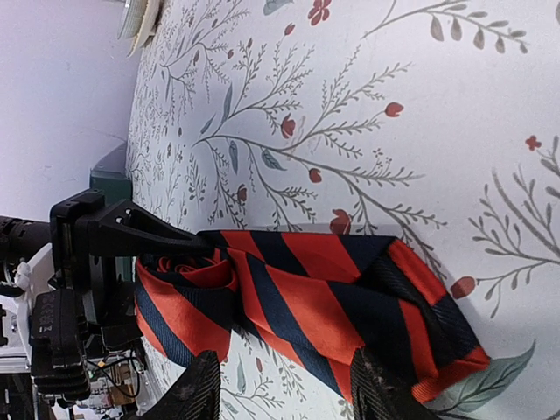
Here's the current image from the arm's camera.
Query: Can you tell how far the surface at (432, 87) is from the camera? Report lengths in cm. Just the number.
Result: 8.1
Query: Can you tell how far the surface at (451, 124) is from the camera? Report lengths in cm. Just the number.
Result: 7.7
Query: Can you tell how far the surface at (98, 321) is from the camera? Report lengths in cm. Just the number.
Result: 15.7
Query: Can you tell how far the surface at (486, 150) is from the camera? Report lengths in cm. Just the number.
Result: 6.8
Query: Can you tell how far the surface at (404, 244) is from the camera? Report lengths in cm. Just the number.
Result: 8.9
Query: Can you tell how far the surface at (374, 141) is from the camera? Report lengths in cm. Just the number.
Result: 10.0
